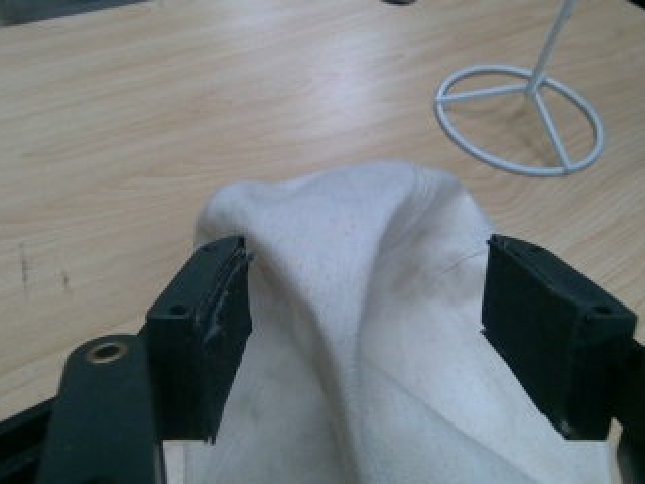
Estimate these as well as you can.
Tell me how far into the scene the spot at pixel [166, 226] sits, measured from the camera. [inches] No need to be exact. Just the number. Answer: 11
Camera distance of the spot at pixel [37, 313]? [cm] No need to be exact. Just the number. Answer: 23
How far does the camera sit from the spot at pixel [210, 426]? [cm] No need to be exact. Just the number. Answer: 7
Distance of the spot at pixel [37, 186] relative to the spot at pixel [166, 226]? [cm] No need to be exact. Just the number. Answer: 10
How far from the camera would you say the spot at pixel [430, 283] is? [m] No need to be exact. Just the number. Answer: 0.23
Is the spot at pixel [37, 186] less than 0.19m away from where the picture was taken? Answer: No
